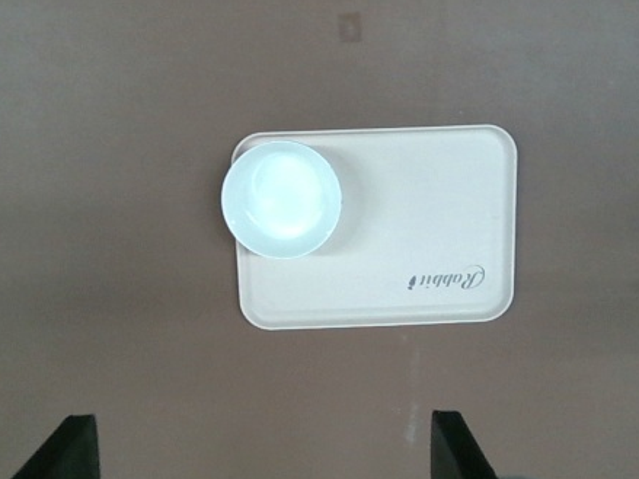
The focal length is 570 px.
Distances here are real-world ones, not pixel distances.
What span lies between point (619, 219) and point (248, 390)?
0.462m

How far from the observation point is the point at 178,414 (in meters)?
0.663

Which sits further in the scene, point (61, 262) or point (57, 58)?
point (61, 262)

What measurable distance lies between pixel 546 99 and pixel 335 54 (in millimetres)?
231

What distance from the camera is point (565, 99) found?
23.73 inches

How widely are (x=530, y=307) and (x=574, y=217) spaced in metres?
0.112

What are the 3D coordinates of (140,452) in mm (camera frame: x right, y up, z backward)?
(-212, -251, -671)

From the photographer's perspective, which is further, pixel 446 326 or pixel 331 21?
pixel 446 326

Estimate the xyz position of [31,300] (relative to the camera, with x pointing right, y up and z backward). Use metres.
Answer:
(-0.325, -0.069, -0.628)

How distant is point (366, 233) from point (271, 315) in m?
0.141

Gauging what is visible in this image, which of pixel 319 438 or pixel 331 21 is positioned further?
pixel 319 438

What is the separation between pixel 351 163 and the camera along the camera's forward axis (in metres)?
0.608

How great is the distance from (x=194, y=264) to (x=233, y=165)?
134 millimetres

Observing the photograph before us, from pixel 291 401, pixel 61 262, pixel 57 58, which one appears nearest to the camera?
pixel 57 58

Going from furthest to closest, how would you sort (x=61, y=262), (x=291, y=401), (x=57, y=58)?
(x=291, y=401) → (x=61, y=262) → (x=57, y=58)

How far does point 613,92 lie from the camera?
23.74 inches

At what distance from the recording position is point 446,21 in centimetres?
58.0

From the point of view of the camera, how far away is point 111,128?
591 mm

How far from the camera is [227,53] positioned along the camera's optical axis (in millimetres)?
579

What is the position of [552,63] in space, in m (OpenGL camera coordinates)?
(0.247, 0.187, -0.594)

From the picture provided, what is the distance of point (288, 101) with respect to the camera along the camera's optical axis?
0.592 metres

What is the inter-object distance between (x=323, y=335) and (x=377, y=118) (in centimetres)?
25.0

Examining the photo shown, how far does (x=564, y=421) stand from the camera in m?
0.683
